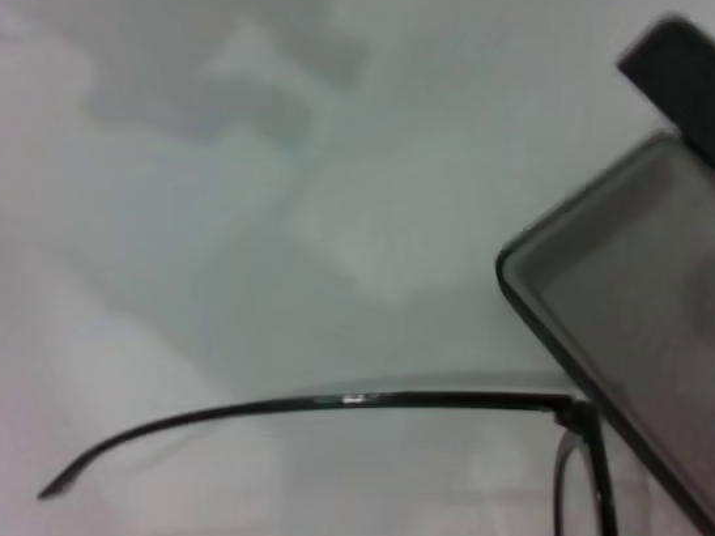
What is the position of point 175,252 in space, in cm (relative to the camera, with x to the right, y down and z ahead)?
(-5.8, -0.5, 25.5)

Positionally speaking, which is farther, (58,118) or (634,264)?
(58,118)

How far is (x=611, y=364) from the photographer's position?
21.2cm

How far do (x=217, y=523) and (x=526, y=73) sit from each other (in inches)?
6.44

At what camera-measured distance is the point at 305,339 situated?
0.776 ft

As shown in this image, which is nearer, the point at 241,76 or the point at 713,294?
the point at 713,294

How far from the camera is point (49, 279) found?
262mm

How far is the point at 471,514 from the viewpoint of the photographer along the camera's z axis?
21.2cm

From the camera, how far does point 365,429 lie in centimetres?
22.4

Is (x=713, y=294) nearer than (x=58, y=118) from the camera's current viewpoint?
Yes

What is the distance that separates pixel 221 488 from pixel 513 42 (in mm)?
163

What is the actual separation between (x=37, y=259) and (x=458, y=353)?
0.14 meters

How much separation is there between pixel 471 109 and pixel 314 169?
0.05 m

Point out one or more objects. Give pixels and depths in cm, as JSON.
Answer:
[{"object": "open case", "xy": [643, 318], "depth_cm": 21.4}]

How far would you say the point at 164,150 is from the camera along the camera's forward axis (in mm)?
269

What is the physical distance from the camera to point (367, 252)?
0.24 m

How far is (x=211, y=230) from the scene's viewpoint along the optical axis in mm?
255

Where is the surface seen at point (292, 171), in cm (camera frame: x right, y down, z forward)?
(-2.1, -3.1, 25.5)
